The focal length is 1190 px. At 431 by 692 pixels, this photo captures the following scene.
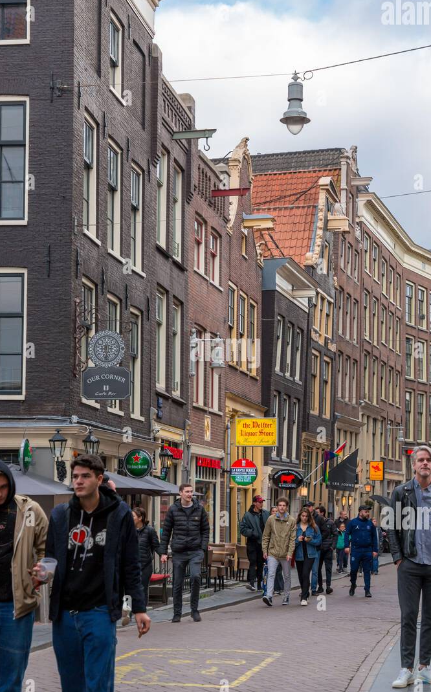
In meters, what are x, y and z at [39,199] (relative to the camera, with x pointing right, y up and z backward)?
(-3.25, 2.71, -22.06)

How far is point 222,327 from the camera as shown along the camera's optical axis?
114 ft

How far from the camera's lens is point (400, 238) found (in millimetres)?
67503

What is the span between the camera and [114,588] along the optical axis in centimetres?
673

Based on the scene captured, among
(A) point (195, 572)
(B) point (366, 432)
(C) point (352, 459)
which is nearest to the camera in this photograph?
(A) point (195, 572)

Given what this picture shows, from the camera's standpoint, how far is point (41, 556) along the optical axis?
7072mm

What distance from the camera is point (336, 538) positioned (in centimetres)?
3833

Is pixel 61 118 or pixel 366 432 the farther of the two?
pixel 366 432

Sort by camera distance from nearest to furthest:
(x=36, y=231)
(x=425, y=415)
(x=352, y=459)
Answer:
(x=36, y=231), (x=352, y=459), (x=425, y=415)

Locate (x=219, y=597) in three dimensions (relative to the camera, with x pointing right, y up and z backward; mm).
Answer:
(63, -4471, -20955)

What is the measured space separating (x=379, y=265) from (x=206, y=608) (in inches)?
1831

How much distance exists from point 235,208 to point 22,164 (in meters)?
15.0

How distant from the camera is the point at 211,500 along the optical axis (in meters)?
33.5

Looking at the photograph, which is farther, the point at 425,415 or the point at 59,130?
the point at 425,415

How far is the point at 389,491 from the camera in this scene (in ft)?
208

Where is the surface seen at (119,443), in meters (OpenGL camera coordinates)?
(-1.99, -2.01, -24.58)

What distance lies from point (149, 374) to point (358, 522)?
23.0 feet

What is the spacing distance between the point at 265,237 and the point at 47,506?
28466mm

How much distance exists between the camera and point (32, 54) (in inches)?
880

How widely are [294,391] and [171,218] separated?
50.3ft

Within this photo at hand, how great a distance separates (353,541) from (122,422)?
568 cm

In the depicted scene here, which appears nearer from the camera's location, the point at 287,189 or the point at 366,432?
the point at 287,189

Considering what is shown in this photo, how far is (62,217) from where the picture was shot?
866 inches
